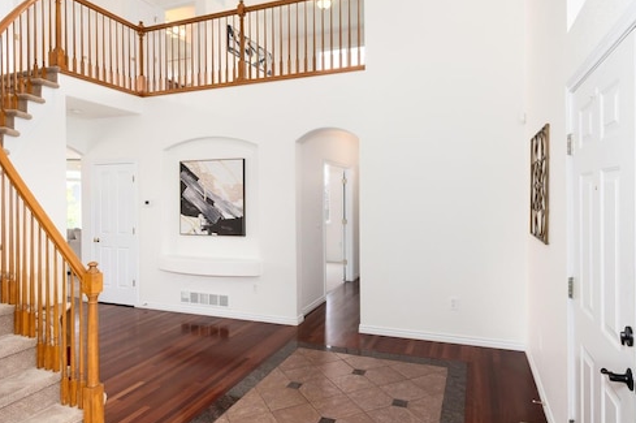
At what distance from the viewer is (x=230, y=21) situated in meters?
8.16

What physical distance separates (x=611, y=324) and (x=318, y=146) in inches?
187

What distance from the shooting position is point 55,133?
461cm

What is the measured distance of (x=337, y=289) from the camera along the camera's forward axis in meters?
7.16

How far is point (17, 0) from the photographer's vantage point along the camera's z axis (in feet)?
19.6

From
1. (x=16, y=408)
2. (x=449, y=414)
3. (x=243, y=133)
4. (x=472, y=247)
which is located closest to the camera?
(x=16, y=408)

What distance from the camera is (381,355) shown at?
4.18 m

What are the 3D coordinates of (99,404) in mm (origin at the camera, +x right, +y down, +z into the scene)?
(-1415, 1244, 2626)

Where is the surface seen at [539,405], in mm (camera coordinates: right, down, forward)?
(1675, 1471, 3187)

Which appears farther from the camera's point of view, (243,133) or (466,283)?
(243,133)

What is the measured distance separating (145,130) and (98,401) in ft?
13.8

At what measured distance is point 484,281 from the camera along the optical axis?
441 centimetres

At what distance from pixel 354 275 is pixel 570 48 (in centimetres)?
612

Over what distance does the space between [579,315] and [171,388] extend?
3047 mm

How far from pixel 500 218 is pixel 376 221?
4.24ft

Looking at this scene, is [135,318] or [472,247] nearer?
[472,247]

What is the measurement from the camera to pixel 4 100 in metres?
4.20

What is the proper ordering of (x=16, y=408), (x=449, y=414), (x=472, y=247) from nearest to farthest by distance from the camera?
(x=16, y=408)
(x=449, y=414)
(x=472, y=247)

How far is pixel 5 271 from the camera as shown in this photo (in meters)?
2.97

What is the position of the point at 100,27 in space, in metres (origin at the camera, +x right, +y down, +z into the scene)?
(-3.62, -3.06, 6.70)

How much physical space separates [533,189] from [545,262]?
0.72 metres

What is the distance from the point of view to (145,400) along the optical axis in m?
3.24

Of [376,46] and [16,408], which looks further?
[376,46]
